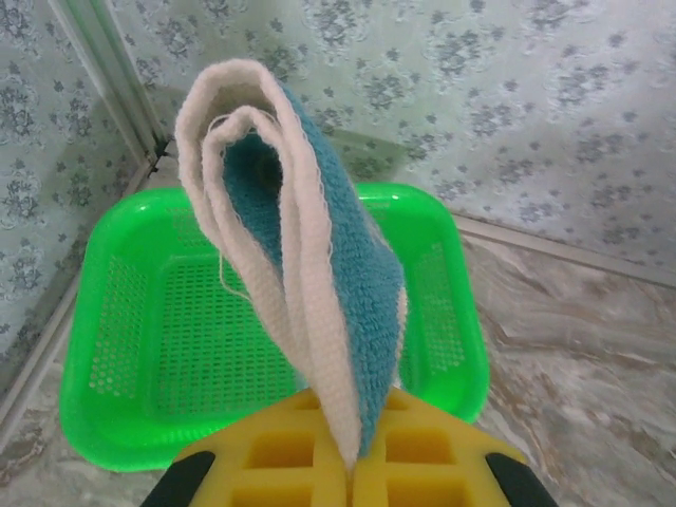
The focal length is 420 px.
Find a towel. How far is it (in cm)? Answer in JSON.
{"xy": [315, 224], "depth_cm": 6.6}
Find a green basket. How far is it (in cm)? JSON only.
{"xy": [172, 359], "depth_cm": 45.0}
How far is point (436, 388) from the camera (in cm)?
43.1
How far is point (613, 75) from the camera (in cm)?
35.9
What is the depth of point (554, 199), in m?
0.514
